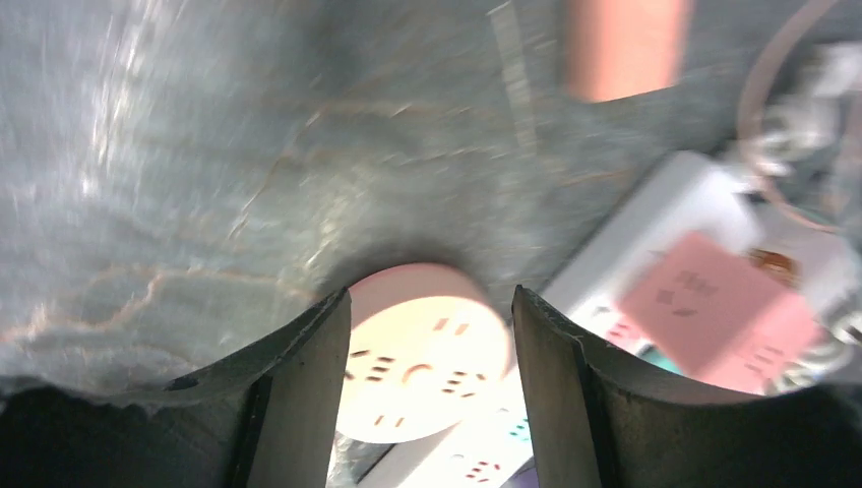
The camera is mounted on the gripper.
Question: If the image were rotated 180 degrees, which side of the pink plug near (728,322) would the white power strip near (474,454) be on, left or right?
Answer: right

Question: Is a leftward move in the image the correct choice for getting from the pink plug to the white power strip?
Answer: yes

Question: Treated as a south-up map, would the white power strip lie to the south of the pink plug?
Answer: no

